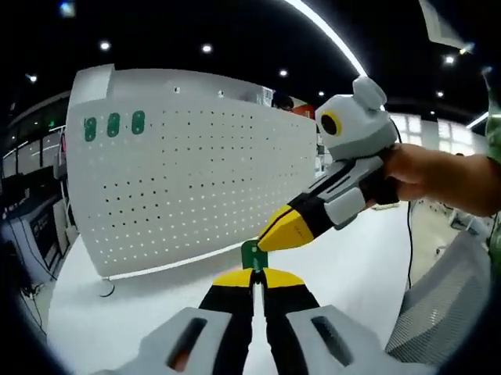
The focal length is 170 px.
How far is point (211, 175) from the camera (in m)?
0.346
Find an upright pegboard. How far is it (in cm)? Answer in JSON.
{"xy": [196, 187], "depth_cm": 32.9}
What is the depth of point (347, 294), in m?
0.230
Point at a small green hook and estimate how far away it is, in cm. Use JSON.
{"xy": [252, 255], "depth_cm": 13.8}
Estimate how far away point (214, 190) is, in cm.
35.6
